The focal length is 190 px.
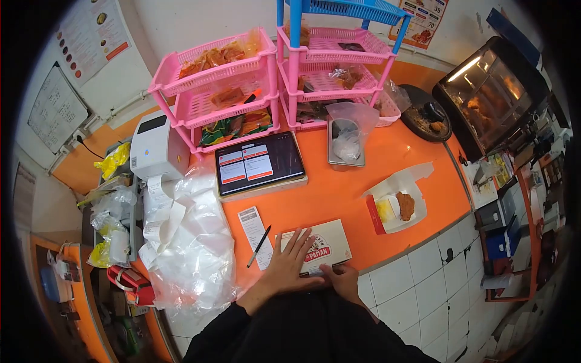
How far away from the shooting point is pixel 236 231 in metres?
0.499

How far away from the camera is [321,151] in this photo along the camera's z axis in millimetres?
624

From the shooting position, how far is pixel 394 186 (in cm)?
55.2

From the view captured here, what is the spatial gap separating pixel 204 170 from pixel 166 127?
0.615 ft

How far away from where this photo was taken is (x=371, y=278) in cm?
119.0

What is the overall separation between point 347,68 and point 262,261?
654 mm

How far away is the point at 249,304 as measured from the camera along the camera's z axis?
1.063 feet

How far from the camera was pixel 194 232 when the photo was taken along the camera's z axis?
17.93 inches

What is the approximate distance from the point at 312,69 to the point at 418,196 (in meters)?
0.558

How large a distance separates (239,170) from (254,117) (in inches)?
7.65

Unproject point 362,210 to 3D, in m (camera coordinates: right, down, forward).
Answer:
(0.235, 0.098, 0.608)

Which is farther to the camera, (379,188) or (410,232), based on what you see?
(410,232)

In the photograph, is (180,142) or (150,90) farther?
(180,142)

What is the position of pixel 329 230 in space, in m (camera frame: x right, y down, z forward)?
(0.089, 0.119, 0.448)

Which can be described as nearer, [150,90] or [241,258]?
[150,90]

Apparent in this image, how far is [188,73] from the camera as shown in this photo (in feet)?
1.139

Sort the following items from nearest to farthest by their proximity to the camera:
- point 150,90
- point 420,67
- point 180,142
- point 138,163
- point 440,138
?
point 150,90
point 138,163
point 180,142
point 440,138
point 420,67

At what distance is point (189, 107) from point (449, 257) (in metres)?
2.298

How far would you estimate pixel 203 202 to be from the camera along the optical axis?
504mm

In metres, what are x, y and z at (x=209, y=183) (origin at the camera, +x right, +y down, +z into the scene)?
(-0.263, 0.001, 0.532)

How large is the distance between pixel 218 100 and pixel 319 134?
0.359 m

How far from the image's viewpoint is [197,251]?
44.6cm

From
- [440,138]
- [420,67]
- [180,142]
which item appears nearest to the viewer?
[180,142]
